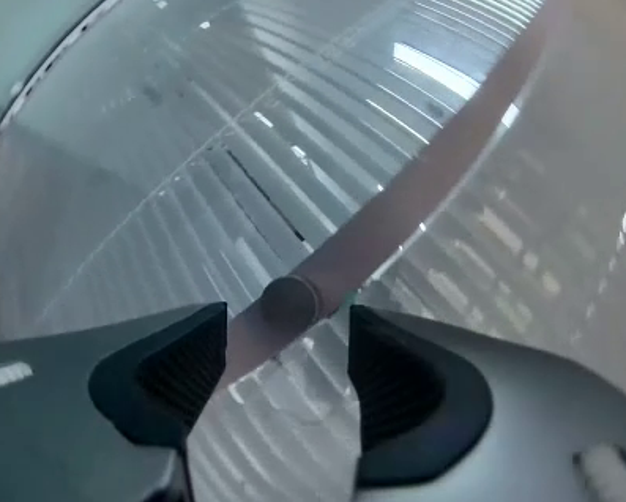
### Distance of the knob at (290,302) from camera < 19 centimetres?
Yes

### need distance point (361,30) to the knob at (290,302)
27.6 centimetres

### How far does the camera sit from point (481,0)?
16.7 centimetres

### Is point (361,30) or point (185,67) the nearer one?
Point (361,30)

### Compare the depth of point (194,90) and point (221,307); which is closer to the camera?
Point (221,307)

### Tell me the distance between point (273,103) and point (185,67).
15.8 centimetres

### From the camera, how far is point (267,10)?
21.5 centimetres

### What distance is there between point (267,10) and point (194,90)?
16.3 centimetres

